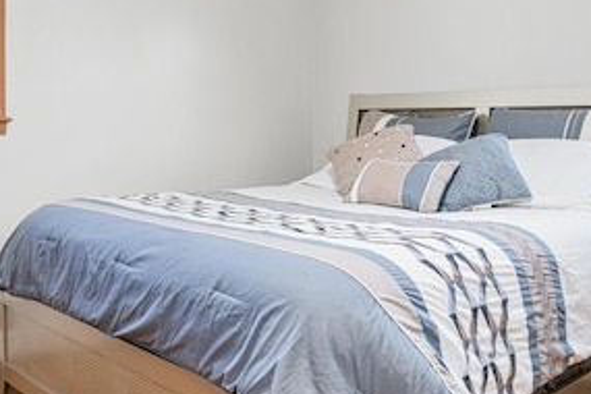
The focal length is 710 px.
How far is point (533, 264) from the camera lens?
86.4 inches

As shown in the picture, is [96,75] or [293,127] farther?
[293,127]

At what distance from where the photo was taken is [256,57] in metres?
4.04

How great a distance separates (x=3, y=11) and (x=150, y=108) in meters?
0.91

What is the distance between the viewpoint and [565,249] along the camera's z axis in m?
2.36

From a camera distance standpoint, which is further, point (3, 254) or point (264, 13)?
point (264, 13)

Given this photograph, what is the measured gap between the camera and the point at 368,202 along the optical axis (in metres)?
2.97

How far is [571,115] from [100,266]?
2148 millimetres

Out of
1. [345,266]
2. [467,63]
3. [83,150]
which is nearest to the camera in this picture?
[345,266]

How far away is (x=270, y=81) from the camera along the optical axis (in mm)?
4140

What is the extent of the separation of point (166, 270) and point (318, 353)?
20.7 inches

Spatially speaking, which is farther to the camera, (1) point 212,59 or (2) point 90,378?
(1) point 212,59

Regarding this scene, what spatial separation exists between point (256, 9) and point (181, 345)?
265 centimetres

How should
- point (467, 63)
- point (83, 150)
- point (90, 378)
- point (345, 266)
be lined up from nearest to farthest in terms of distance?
point (345, 266) < point (90, 378) < point (83, 150) < point (467, 63)

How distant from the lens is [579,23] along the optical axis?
11.1ft

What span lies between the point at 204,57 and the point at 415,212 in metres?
1.57

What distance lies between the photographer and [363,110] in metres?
4.00

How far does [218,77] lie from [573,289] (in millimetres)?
2155

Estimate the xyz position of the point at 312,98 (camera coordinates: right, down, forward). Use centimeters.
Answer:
(9, -62, 443)

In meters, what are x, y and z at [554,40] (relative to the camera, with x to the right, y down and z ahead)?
(1.19, -0.74, 3.48)

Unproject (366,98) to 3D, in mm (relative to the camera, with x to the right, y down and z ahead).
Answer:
(376, -554, 3997)

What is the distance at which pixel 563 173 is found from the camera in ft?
9.48

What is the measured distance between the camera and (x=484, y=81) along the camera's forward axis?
12.2ft
